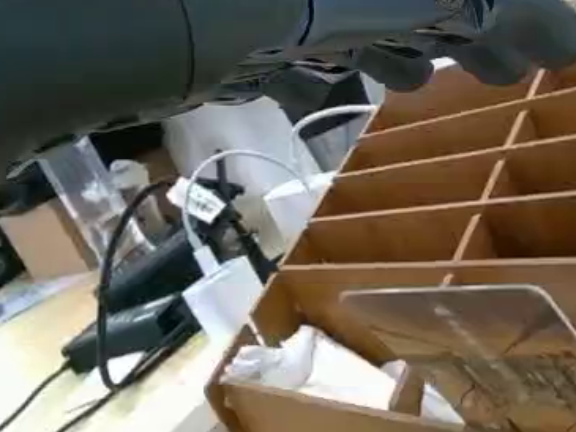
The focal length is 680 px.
am i right that the surface at (x=300, y=290) is further from camera than the surface at (x=523, y=177)
1: No
2: Yes
2
What's the distance from my viewpoint to the surface at (x=534, y=212)?
1: 11 in
2: 7 in
2
The surface at (x=478, y=112): more than 20 in from the lens or not?
1: Yes
2: No
2
What's the range from the camera to the surface at (x=393, y=229)?
1: 19 in
2: 9 in
3: 5 in
2
